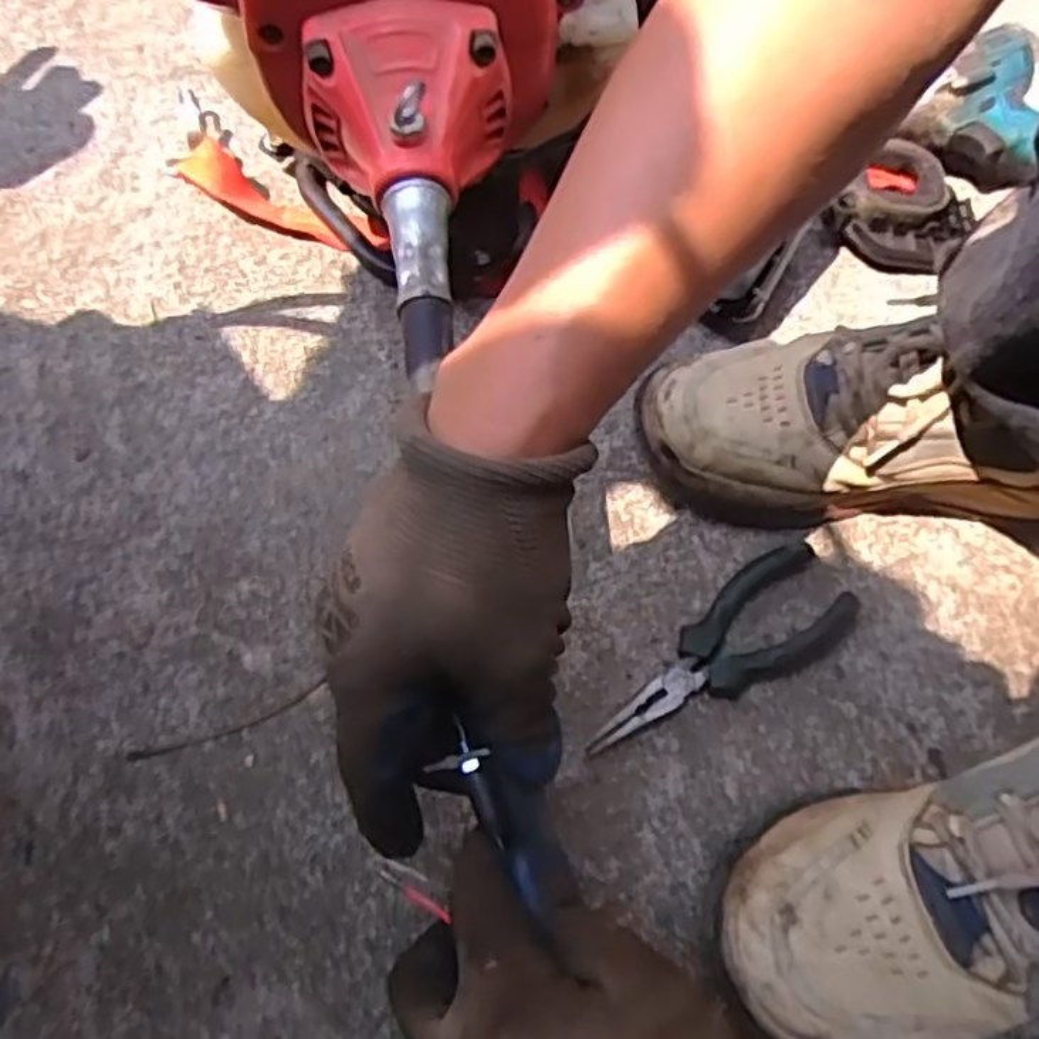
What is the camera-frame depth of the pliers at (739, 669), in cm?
45.1
